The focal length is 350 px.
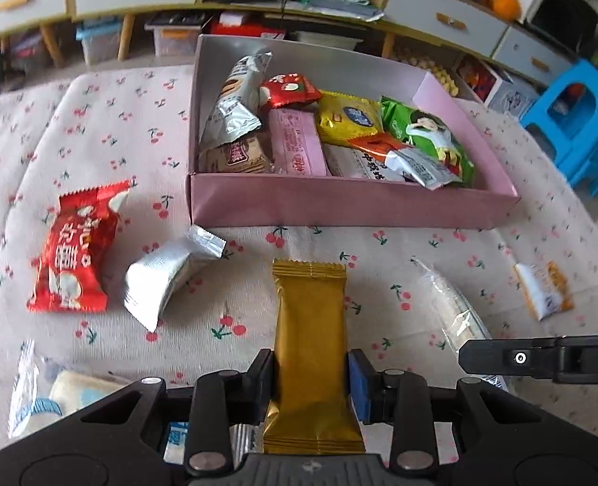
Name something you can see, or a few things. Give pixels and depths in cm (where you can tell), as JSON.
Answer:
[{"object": "silver packet", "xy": [167, 277], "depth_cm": 16.4}, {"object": "red packet", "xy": [73, 248], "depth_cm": 15.7}, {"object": "gold packet", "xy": [308, 324], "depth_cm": 15.4}, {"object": "blue stool", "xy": [583, 115]}]

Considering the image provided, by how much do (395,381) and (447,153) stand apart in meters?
0.198

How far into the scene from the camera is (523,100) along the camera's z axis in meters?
1.155

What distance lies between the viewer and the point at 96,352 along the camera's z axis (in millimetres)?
152

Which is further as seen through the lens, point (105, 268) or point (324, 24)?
point (324, 24)

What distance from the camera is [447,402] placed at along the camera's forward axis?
0.281ft

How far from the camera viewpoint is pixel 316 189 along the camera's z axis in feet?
0.651

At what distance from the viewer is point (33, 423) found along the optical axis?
115 mm

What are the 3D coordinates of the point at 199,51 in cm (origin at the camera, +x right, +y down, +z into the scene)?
(-8.3, -16.1, 25.3)

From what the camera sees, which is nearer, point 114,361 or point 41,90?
point 114,361

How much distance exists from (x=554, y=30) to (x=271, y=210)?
1420 mm

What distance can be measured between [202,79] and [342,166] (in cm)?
15.9

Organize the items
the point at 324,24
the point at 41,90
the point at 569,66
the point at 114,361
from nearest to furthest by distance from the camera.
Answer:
the point at 114,361
the point at 41,90
the point at 324,24
the point at 569,66

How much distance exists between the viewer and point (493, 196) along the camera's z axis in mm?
235

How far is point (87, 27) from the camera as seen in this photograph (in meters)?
0.773

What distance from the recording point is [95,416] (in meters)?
0.069

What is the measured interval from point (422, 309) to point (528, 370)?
0.328 feet

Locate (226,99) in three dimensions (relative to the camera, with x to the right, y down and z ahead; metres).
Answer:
(-0.050, -0.099, 0.224)
